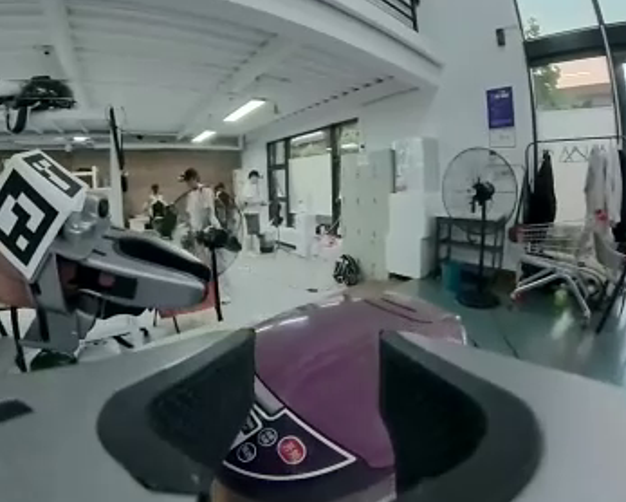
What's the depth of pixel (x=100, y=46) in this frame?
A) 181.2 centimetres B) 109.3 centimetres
A) 181.2 centimetres
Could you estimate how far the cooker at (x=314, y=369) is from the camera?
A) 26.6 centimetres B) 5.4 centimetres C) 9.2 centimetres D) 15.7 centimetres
A) 26.6 centimetres
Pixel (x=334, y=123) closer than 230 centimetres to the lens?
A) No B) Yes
A) No
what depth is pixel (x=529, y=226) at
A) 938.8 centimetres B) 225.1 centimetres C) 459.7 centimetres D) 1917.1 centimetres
B) 225.1 centimetres
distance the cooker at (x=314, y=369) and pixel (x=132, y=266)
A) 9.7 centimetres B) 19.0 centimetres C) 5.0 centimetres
B) 19.0 centimetres
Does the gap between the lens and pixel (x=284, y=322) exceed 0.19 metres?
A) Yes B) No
A) Yes
